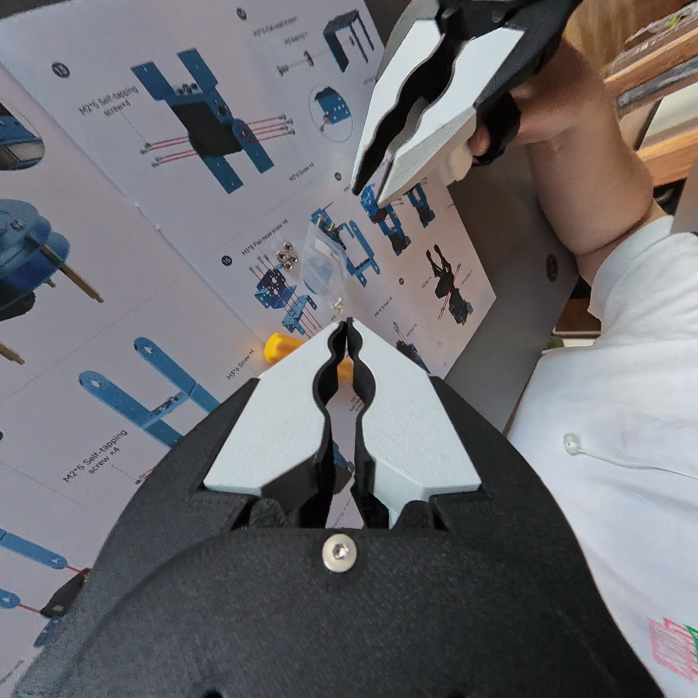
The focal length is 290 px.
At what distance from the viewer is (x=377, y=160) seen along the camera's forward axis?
0.178 m

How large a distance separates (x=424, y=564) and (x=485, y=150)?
0.217 m

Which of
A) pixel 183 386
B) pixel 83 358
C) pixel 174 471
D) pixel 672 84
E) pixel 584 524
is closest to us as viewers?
pixel 174 471

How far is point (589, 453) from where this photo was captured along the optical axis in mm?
287

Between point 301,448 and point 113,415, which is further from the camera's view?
point 113,415

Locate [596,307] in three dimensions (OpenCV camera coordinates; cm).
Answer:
(33.7, -5.7, 39.8)

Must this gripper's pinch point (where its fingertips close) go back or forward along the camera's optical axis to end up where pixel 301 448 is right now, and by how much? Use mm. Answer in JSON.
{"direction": "back", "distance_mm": 80}

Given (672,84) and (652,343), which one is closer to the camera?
(652,343)

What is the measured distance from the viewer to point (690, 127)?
3782 mm

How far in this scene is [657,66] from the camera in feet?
8.894

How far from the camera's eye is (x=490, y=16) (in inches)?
6.13

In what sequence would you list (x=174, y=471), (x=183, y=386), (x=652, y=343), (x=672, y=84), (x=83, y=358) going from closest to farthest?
(x=174, y=471), (x=83, y=358), (x=183, y=386), (x=652, y=343), (x=672, y=84)

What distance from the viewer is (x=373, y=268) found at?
0.211m

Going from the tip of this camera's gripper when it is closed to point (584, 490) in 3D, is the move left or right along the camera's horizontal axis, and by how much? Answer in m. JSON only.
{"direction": "right", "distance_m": 0.221}

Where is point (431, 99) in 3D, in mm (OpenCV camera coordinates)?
(52, -158, 185)

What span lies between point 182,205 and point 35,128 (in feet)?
0.164

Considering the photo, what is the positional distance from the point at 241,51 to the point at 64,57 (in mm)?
80

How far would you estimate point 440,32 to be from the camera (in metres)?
0.164

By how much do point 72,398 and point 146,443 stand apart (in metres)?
0.032

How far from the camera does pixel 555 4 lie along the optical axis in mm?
140

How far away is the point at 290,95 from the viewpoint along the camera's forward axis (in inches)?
6.76

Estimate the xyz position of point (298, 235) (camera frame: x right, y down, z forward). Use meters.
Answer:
(-0.031, -0.068, 0.177)

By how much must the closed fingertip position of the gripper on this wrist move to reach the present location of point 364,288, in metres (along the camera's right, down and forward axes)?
(0.012, -0.028, 0.054)

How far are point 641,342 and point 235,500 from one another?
1.424ft

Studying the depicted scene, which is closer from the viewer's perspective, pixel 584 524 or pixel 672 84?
pixel 584 524

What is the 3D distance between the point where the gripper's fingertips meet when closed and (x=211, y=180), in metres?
0.099

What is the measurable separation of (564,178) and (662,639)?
381 mm
